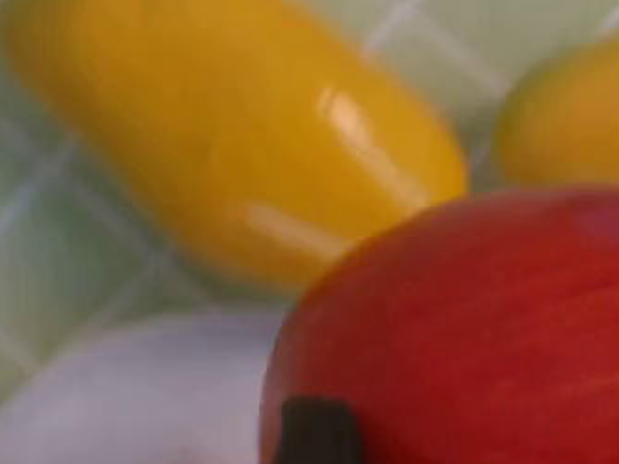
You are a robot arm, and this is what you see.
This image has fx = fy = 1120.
Prompt: What's the distance from my viewpoint to the surface at (x=267, y=245), in mm?
Response: It's 252 mm away.

Prompt: Which is nearer to the camera, would you say: the surface at (x=429, y=272) or the surface at (x=340, y=161)?
Response: The surface at (x=429, y=272).

Prompt: If you stretched a string from the surface at (x=256, y=81) straight to the surface at (x=493, y=82), how long would it be, in mm?
Response: That's roughly 69 mm.

Prompt: Depth estimate for the surface at (x=36, y=135), please. Measure in mm.
Response: Roughly 305 mm from the viewpoint.

Prompt: Checking: how far is the surface at (x=493, y=82) from my camera right now, in mm?
Response: Looks like 288 mm.

Prompt: Find the distance between the surface at (x=252, y=118) and the camera. Measure in mm.
Response: Roughly 249 mm from the viewpoint.

Prompt: Could you work out the distance between the surface at (x=340, y=161) and the surface at (x=252, y=118), in mm?
Response: Just about 22 mm.

